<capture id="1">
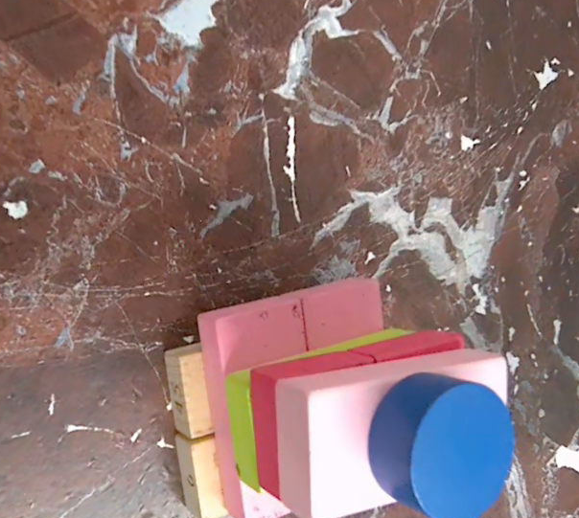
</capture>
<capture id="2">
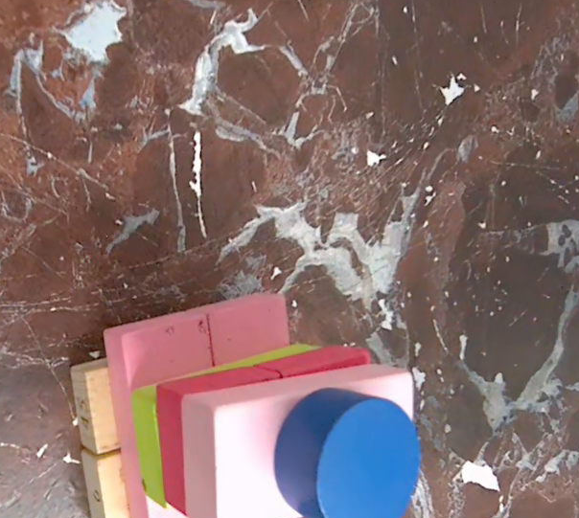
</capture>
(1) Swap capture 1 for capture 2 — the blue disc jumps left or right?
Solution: Left
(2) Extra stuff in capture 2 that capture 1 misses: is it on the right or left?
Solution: Right
